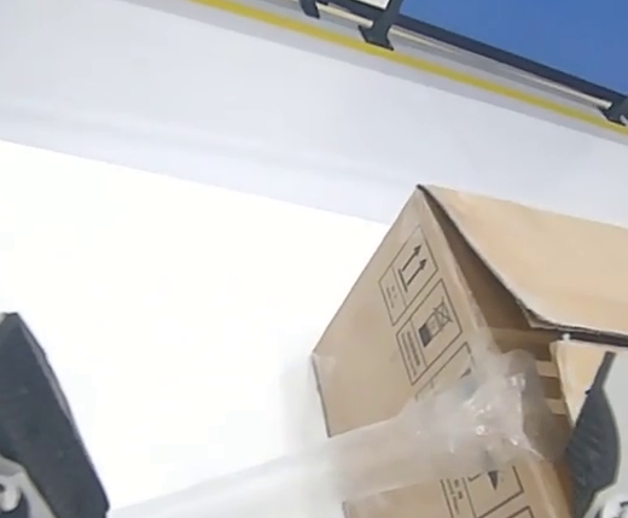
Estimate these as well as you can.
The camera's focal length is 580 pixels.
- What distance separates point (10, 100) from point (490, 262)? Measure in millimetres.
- Looks like 1480 millimetres.
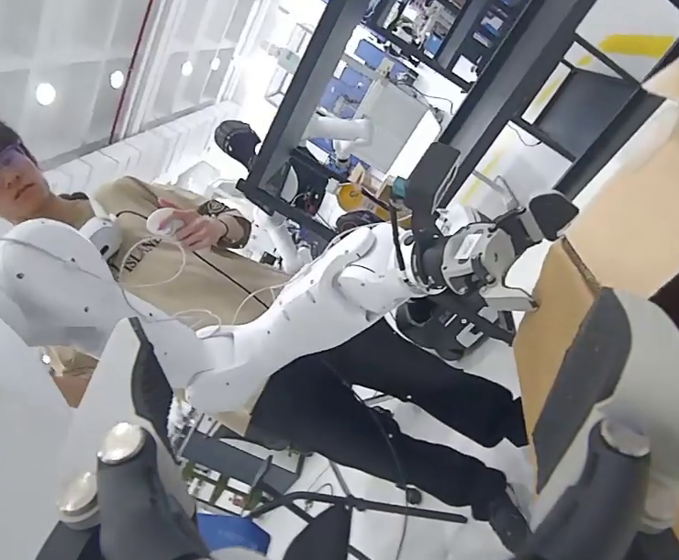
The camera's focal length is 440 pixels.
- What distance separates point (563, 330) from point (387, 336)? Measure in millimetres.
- Looks like 835 millimetres.
